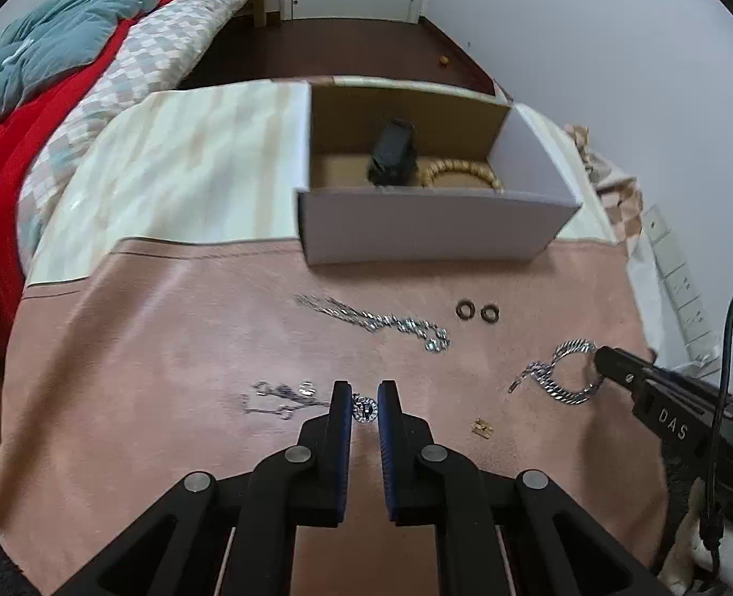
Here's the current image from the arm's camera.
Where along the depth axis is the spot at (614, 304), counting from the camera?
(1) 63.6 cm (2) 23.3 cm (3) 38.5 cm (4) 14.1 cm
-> (2)
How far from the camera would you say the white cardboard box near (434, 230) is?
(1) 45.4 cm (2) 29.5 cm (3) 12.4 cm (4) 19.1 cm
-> (4)
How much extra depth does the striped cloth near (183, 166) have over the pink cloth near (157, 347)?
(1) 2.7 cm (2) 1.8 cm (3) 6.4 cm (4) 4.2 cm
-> (3)
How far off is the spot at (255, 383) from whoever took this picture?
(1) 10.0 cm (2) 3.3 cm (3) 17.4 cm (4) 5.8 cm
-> (3)
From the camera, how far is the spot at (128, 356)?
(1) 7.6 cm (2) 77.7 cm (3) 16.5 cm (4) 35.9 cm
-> (3)
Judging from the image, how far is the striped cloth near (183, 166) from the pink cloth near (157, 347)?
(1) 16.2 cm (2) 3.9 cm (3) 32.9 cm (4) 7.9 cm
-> (1)
